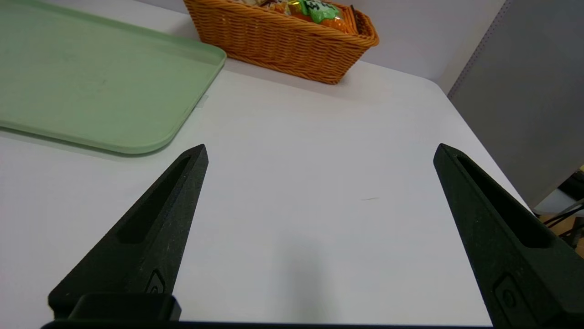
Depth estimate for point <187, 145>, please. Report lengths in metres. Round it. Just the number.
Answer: 0.28
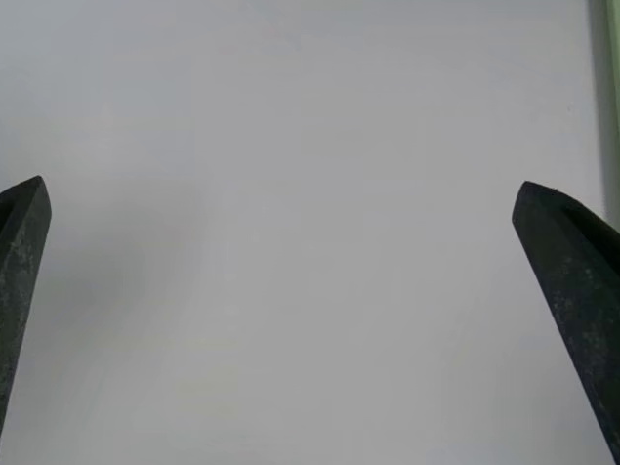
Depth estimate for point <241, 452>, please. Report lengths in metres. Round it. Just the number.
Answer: 0.33
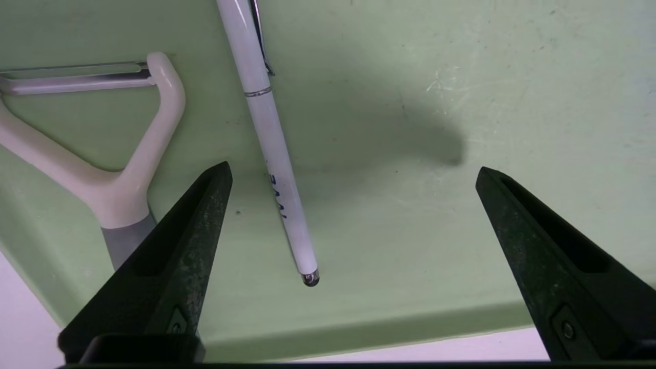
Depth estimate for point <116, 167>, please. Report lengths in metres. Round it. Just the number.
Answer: 0.12
